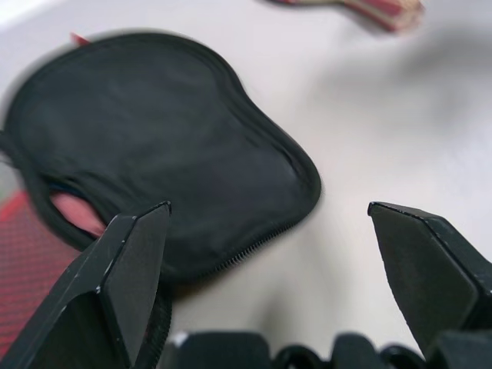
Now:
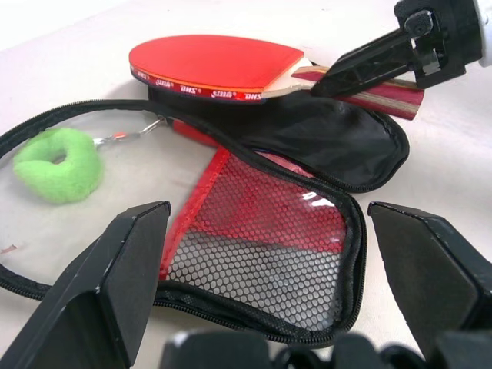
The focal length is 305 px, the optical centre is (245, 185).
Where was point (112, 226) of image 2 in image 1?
on the gripper
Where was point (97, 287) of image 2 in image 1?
on the gripper
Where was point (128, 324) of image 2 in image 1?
on the gripper
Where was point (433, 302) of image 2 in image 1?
on the gripper
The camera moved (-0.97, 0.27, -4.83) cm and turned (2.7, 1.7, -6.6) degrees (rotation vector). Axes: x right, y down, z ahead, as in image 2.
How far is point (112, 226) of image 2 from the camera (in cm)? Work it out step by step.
Match in image 1: it moves with the camera, so can't triangulate
Depth ≈ 7.5 cm
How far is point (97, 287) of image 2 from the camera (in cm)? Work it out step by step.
Match in image 1: it moves with the camera, so can't triangulate
Depth ≈ 5.8 cm
